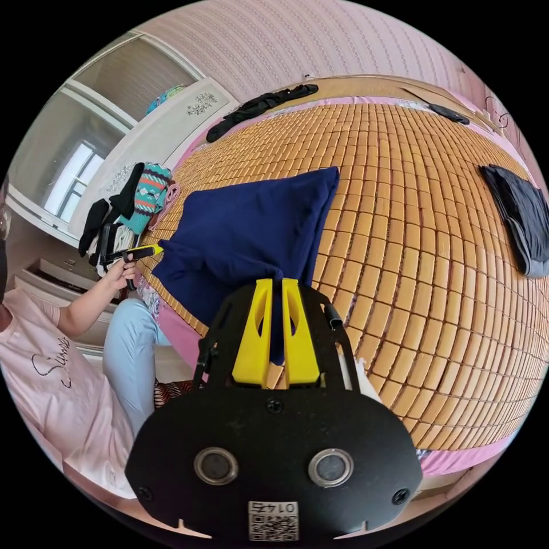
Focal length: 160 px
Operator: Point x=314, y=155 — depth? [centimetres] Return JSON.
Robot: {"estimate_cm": 27.5}
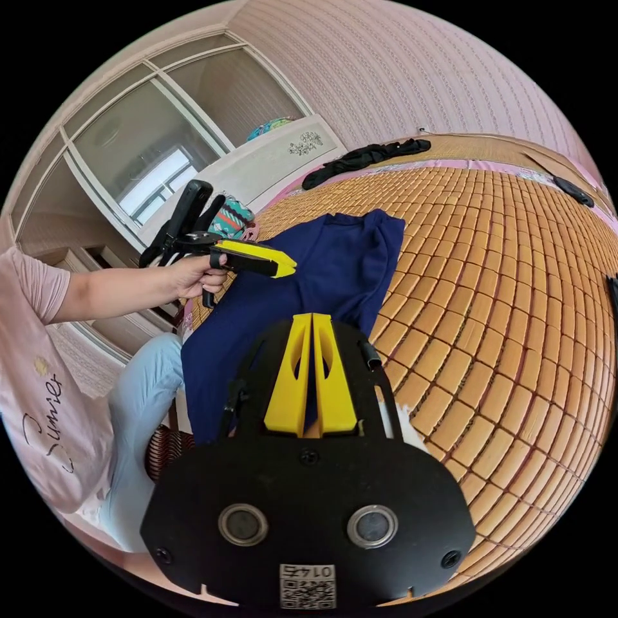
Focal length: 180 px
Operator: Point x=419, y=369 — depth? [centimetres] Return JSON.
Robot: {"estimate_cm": 13.4}
